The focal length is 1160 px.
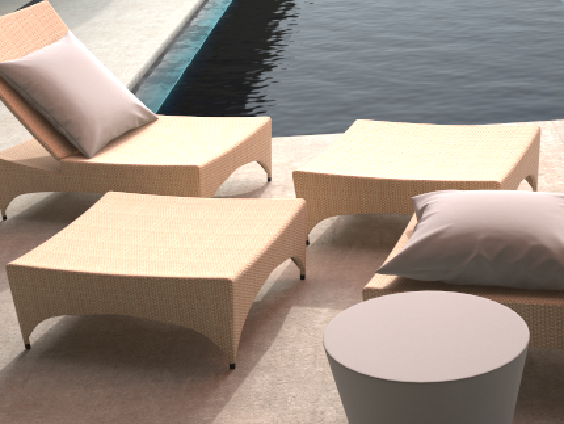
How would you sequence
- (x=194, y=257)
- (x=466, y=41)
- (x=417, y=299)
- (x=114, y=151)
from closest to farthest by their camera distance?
(x=417, y=299) → (x=194, y=257) → (x=114, y=151) → (x=466, y=41)

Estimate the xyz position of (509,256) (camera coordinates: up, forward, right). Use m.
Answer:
(-0.12, 3.16, 0.61)

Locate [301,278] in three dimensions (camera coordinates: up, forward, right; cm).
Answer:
(-23, 409, 7)

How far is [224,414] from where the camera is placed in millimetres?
3258

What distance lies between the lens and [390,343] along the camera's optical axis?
8.88 ft

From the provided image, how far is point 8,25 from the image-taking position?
16.5 feet

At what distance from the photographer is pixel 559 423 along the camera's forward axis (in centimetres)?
308

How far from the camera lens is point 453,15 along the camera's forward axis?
1001cm

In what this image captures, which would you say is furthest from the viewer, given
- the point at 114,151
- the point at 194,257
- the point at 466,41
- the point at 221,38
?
the point at 221,38

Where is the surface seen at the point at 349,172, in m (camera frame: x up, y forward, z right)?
(0.15, 4.26, 0.25)

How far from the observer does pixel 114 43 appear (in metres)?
10.1

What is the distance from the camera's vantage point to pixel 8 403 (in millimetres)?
3415

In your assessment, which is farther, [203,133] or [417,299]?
[203,133]

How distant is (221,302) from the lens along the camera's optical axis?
135 inches

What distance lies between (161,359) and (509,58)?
5.33 meters

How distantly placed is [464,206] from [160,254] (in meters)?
0.98

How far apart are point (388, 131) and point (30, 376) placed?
1.86 meters

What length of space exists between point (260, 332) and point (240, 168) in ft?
5.72

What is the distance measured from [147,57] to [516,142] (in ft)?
17.9

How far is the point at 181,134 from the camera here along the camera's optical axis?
4990 mm

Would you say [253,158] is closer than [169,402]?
No

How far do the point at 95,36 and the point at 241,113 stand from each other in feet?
11.5
